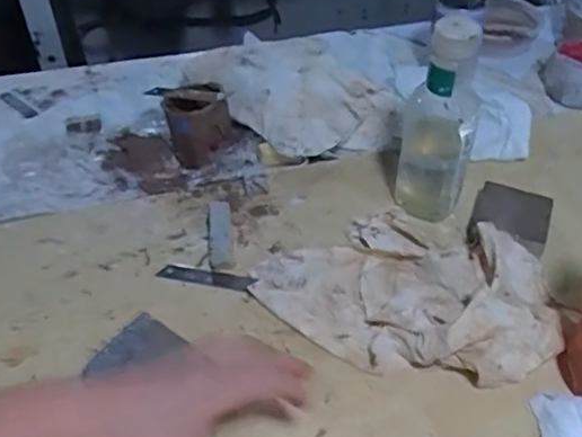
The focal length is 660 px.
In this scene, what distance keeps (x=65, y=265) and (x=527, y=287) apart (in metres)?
0.424

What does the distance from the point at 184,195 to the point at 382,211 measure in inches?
8.14

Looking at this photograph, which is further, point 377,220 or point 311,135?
point 311,135

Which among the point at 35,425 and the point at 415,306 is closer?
the point at 35,425

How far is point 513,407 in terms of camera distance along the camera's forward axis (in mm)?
516

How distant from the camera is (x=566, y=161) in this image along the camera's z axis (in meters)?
0.735

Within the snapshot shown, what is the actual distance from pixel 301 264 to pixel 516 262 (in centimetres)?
19.6

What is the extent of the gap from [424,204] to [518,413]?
227 millimetres

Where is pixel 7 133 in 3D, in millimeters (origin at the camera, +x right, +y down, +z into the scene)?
(-330, -99, 777)

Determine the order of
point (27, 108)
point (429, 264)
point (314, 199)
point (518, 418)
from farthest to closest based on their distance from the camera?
point (27, 108)
point (314, 199)
point (429, 264)
point (518, 418)

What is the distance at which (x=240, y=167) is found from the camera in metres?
0.729

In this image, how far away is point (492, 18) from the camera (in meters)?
0.915

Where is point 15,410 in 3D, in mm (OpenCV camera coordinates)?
(-155, 108, 381)

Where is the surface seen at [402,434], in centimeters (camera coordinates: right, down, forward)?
(8.6, 16.6, 50.9)

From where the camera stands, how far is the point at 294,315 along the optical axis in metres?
0.576

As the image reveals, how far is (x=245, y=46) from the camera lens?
0.811 metres

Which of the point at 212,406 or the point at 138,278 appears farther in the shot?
the point at 138,278

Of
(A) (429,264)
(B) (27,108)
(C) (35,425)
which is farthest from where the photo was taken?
(B) (27,108)

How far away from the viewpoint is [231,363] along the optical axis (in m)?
0.435

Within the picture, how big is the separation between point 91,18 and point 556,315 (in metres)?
1.270

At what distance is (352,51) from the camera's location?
85.6 cm

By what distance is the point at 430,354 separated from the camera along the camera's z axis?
20.37 inches

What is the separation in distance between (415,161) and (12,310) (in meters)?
0.393
